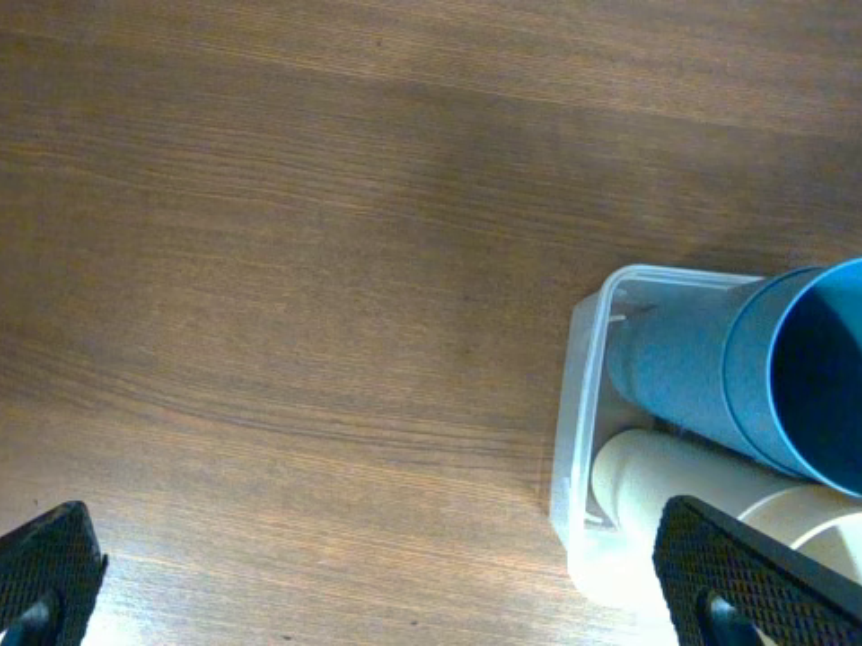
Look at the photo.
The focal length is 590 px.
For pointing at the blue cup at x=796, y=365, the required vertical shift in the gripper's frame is down.
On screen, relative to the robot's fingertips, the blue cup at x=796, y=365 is higher.
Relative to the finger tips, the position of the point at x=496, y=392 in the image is higher.
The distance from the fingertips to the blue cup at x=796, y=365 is 11.0 in.
